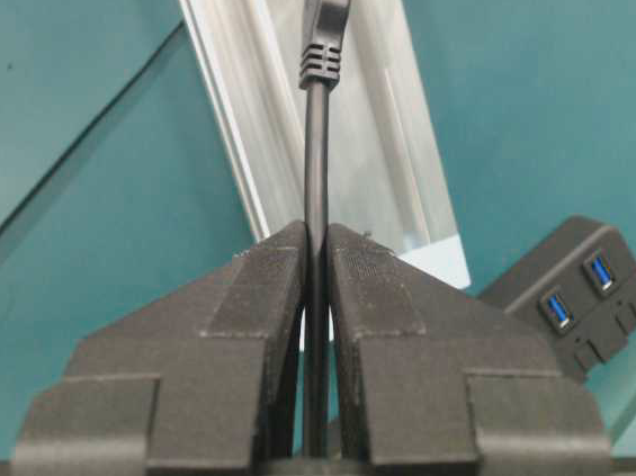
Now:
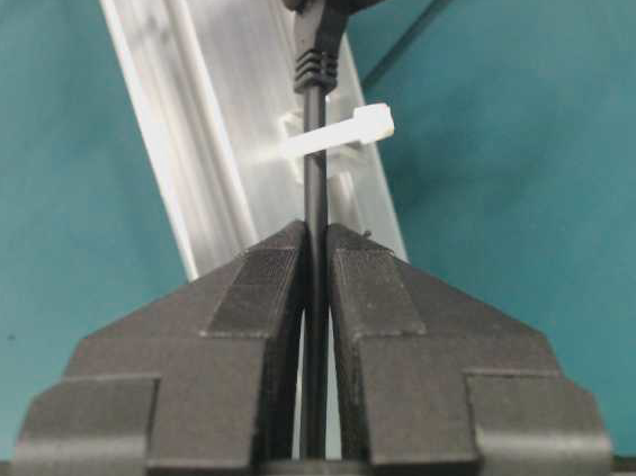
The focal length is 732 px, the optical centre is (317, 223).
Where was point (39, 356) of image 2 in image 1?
[37, 88]
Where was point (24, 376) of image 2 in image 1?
[23, 107]
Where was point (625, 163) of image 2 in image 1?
out of view
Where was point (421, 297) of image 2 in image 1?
on the gripper
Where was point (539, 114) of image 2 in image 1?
out of view
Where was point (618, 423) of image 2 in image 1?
[596, 194]
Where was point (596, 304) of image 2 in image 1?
[580, 75]
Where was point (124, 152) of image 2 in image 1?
out of view
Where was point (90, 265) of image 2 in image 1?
out of view
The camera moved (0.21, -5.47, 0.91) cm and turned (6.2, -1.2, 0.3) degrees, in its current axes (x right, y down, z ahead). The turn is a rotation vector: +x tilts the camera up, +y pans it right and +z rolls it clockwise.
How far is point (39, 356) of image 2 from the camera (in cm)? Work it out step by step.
In image 1: (37, 88)
Lens distortion: small
Corrected for the turn = (37, 88) rotated by (-6.2, 1.2, -0.3) degrees = (58, 171)
Disparity in y = 171 − 356 = -185 px
Pixels from centre = 171 − 223 = -52 px
Depth = (focal length × move down − pixels from centre × move ahead) ÷ disparity = (732 × (-5.47) − (-52) × 0.91) ÷ (-185) = (-4004.04 − (-47.32)) ÷ (-185) = -3956.72 ÷ (-185) = 21.4 cm
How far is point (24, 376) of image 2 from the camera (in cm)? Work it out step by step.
In image 1: (23, 107)
Lens distortion: small
Corrected for the turn = (23, 107) rotated by (-6.2, 1.2, -0.3) degrees = (43, 189)
Disparity in y = 189 − 376 = -187 px
Pixels from centre = 189 − 223 = -34 px
Depth = (focal length × move down − pixels from centre × move ahead) ÷ disparity = (732 × (-5.47) − (-34) × 0.91) ÷ (-187) = (-4004.04 − (-30.94)) ÷ (-187) = -3973.1 ÷ (-187) = 21.2 cm
